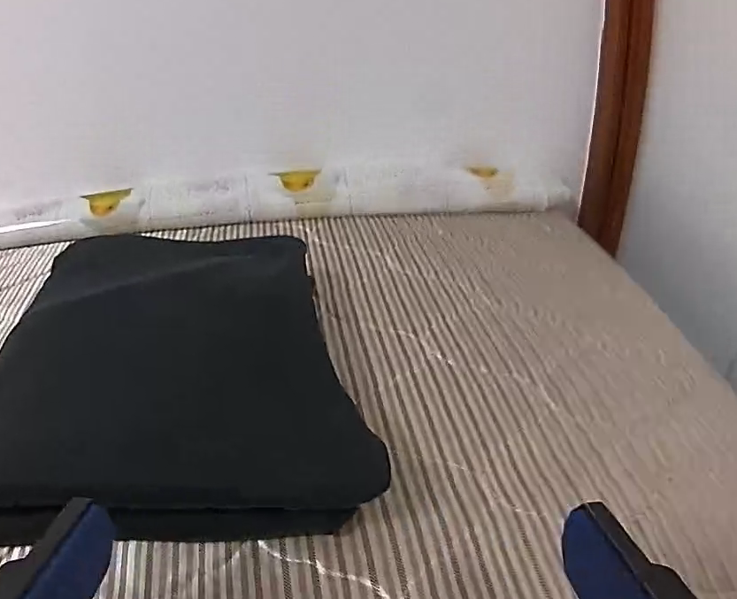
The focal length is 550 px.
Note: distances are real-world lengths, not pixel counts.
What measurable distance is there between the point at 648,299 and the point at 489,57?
0.379 metres

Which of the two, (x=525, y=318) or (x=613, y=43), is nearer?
(x=525, y=318)

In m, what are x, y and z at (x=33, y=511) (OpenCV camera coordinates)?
(-0.200, 0.124, 0.268)

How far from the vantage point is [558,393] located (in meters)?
0.421

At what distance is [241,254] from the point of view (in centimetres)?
47.9

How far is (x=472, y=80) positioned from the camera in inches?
27.49

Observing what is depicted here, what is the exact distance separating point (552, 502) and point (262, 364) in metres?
0.209

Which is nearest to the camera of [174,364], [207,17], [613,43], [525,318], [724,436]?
[174,364]

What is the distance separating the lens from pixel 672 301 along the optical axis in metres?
0.673

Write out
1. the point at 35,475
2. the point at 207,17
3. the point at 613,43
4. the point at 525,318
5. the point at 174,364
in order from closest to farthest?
the point at 35,475 → the point at 174,364 → the point at 525,318 → the point at 207,17 → the point at 613,43

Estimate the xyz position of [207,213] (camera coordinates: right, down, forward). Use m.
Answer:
(-0.194, -0.106, 0.648)

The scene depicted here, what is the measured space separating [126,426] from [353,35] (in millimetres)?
551

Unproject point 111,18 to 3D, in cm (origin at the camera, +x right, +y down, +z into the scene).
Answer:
(-30.5, -35.1, 55.9)

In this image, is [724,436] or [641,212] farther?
[641,212]

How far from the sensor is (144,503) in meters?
0.264

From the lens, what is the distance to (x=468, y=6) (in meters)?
0.648

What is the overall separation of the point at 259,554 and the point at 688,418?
0.352 meters

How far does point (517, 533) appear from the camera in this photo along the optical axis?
309 millimetres

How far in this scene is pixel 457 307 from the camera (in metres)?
0.520

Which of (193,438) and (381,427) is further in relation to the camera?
(381,427)

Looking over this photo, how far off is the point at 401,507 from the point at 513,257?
0.365 metres

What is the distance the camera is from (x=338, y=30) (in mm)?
634

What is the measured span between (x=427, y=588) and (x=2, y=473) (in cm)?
24.9
